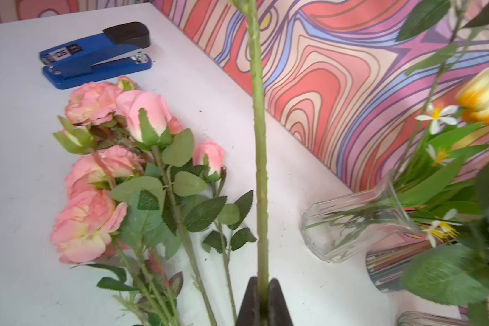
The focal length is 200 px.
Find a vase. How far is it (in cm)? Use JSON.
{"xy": [343, 224], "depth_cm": 33.3}
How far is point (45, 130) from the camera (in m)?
0.244
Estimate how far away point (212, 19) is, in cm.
45.7
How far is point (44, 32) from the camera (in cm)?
29.4
